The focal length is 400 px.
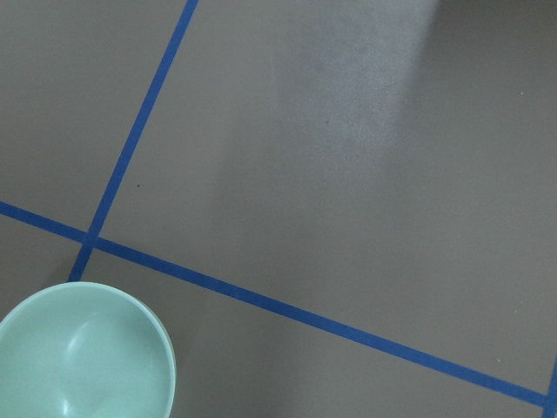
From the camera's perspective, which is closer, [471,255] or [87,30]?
[471,255]

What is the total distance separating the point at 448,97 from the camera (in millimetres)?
357

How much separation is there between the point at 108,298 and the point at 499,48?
1.289 ft

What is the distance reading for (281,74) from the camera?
360 millimetres

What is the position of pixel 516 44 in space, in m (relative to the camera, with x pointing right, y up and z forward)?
(0.216, 0.148, 0.364)

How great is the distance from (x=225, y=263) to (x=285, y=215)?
6.5 centimetres

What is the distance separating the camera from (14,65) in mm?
362

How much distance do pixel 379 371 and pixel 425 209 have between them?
140 mm

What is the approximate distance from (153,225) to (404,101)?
0.244 metres

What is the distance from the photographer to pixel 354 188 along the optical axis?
0.346 meters

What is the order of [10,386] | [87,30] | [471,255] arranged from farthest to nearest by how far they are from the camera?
[87,30] → [471,255] → [10,386]

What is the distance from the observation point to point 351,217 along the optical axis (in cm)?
34.2

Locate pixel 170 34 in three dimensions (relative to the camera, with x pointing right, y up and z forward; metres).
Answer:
(-0.099, 0.158, 0.365)

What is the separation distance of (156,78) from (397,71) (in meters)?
0.216

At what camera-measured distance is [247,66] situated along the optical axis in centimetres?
36.1

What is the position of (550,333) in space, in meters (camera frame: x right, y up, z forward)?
(0.224, -0.103, 0.329)

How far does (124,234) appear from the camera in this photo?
1.119ft

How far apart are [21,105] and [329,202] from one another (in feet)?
0.940

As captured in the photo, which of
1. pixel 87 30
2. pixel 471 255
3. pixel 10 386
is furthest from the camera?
pixel 87 30

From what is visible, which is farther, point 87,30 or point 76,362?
point 87,30

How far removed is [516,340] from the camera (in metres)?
0.328

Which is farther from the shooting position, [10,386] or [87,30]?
[87,30]

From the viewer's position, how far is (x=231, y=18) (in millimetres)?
368
